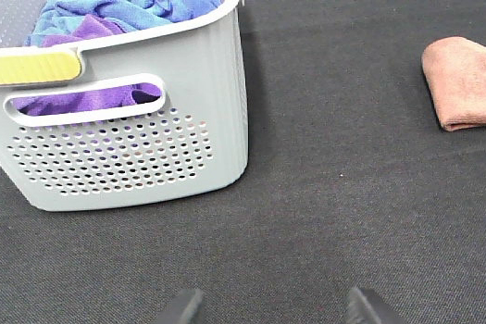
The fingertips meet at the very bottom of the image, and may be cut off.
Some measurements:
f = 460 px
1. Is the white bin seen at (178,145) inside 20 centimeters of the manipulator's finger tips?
no
